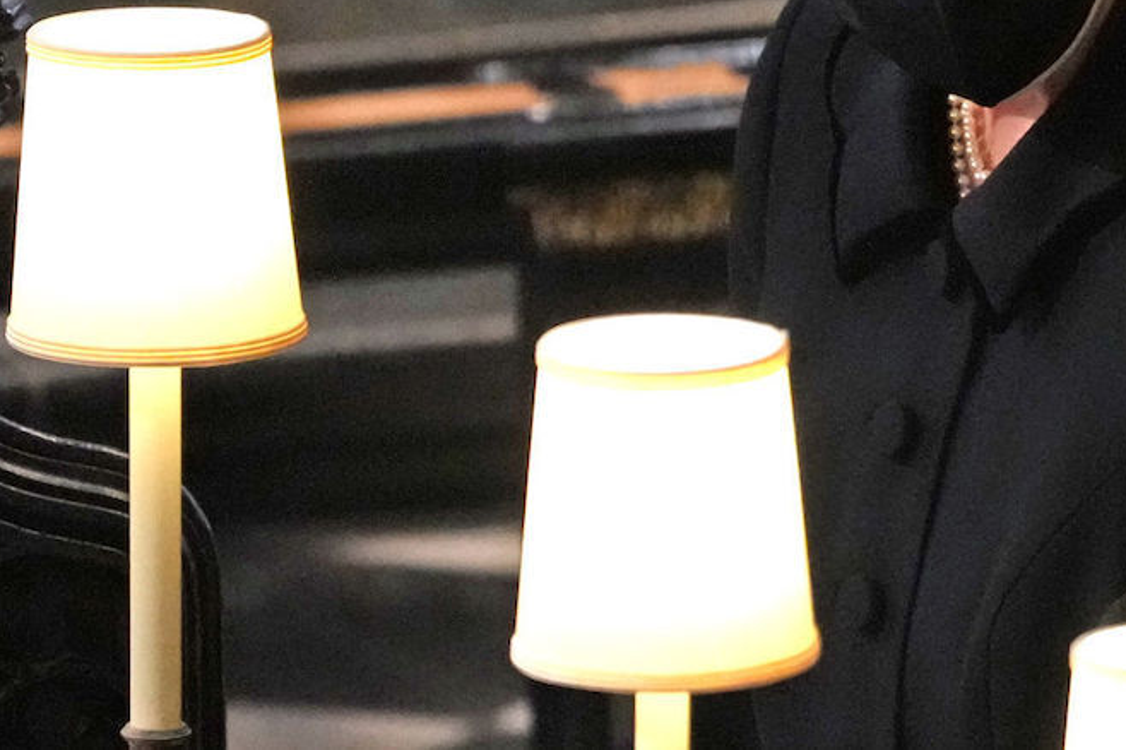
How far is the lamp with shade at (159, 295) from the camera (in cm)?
776.7
